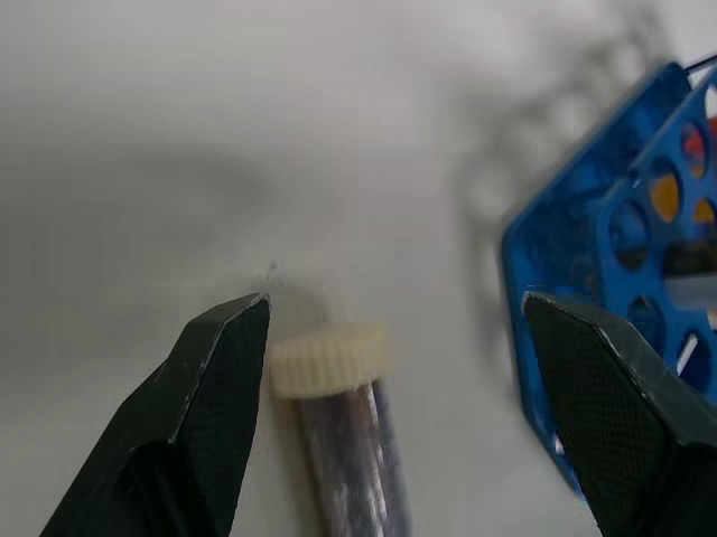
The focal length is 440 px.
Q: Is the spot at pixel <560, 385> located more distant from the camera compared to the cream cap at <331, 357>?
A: nope
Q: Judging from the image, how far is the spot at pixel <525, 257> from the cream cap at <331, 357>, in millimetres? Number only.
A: 111
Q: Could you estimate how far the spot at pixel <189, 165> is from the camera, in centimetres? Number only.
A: 13.5
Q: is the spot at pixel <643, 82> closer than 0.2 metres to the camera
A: nope
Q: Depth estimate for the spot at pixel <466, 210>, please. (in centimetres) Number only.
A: 19.5
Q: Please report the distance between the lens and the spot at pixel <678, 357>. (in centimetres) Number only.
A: 19.0
